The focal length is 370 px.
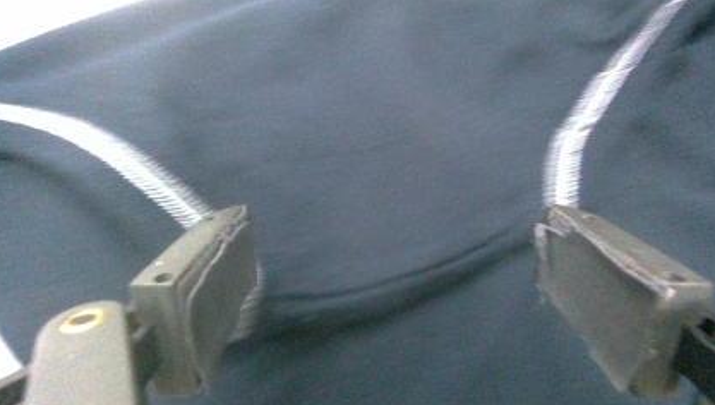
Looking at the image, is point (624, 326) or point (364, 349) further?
point (364, 349)

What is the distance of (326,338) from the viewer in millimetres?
128

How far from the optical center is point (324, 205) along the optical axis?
0.512 ft

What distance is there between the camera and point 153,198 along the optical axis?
0.154 metres

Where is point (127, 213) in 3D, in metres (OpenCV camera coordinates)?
(-0.093, 0.005, 0.149)

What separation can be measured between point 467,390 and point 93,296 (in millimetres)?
124

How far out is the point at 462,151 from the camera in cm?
17.6

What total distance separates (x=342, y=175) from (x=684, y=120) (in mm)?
182

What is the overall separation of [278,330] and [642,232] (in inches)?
5.92

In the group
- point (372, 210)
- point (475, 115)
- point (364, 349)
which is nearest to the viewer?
point (364, 349)

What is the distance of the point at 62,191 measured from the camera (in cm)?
15.4

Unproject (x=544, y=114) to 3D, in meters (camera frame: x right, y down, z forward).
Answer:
(0.097, -0.046, 0.192)

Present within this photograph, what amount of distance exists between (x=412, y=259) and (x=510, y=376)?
0.167 feet

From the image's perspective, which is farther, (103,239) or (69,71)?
(69,71)

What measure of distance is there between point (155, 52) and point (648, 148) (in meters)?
0.266

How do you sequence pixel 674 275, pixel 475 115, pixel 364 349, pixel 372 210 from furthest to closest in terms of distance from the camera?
pixel 475 115, pixel 372 210, pixel 364 349, pixel 674 275

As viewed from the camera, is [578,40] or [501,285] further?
[578,40]

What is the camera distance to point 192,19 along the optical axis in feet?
0.749

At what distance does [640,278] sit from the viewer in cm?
6.7

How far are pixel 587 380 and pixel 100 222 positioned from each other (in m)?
0.178

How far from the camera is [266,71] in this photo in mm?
203

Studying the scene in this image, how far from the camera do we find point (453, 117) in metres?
0.188

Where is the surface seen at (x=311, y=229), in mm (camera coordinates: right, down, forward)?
(-19, 11, 150)
